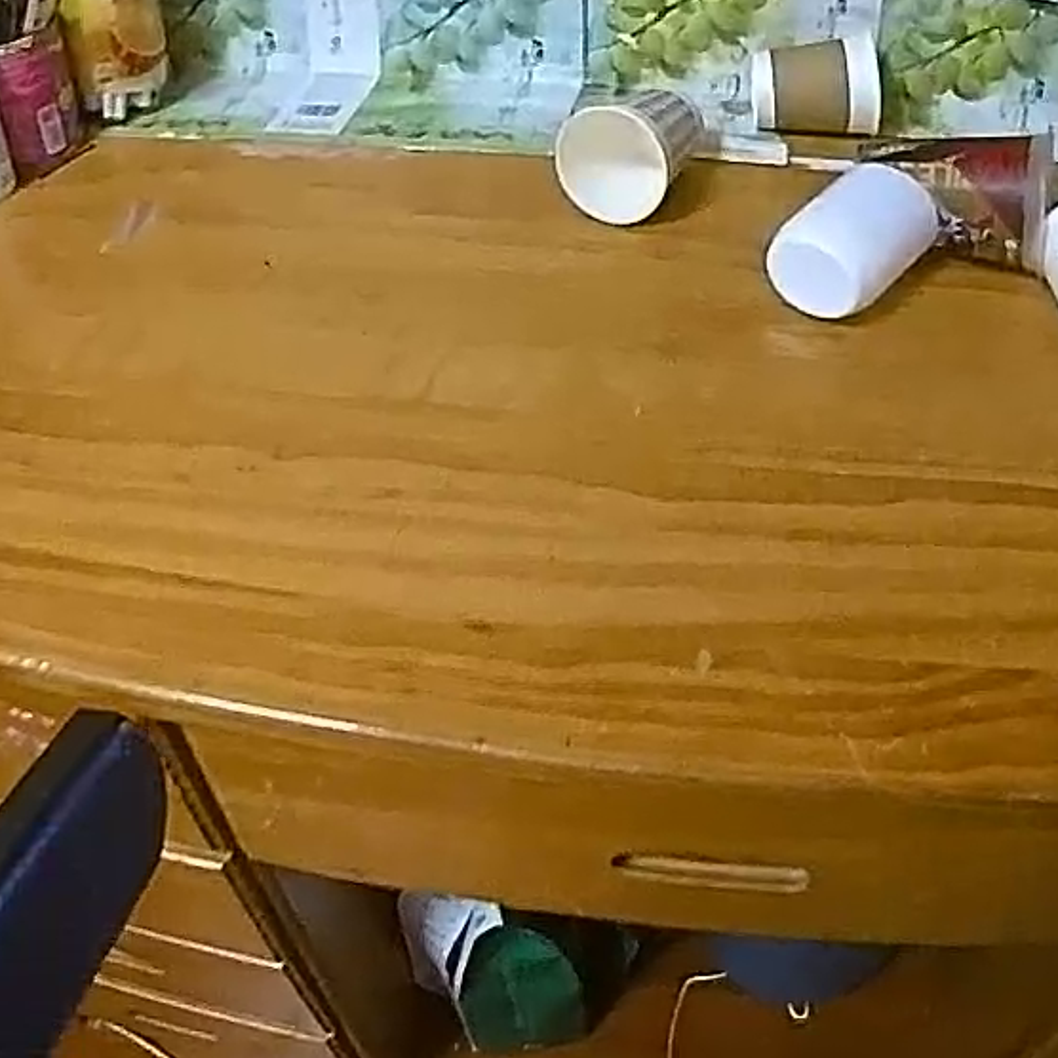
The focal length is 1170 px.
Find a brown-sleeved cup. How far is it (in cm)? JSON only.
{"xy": [821, 86], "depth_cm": 73.6}
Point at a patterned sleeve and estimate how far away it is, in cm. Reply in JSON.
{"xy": [625, 153], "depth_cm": 66.0}
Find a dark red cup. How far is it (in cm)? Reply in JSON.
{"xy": [992, 191], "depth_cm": 61.0}
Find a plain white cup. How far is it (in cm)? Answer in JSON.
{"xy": [853, 238], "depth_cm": 58.8}
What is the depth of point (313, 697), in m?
0.42
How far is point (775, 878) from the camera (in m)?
0.47
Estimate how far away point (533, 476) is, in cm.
51.7
